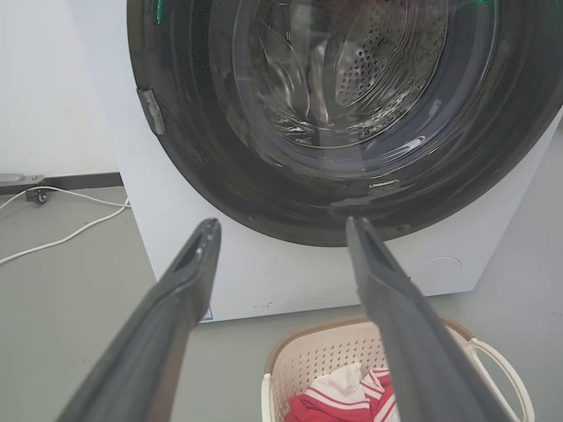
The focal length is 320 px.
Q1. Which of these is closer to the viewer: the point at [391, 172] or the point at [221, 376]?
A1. point at [391, 172]

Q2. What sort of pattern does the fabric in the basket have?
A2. Red and white stripes

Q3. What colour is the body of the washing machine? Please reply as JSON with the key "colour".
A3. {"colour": "white"}

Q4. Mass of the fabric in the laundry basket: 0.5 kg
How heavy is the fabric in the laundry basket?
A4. The fabric in the laundry basket has a mass of 0.5 kg.

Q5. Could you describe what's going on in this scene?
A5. A gripper with two grey fingers is pointed at the front of a white washing machine with a large, dark round door. Below it on the grey floor is a laundry basket with some red and white fabric inside. A white cable runs along the floor on the left, near a white wall.

